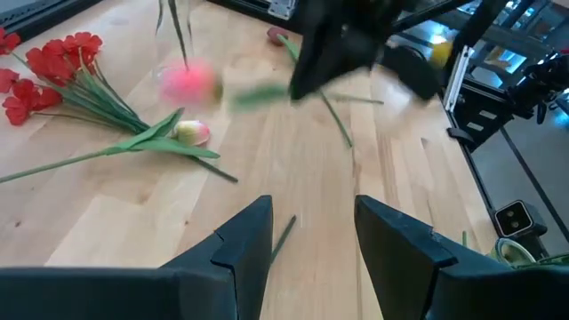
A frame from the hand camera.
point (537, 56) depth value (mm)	2264
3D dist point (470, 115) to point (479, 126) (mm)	50
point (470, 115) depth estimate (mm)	762
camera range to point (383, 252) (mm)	82
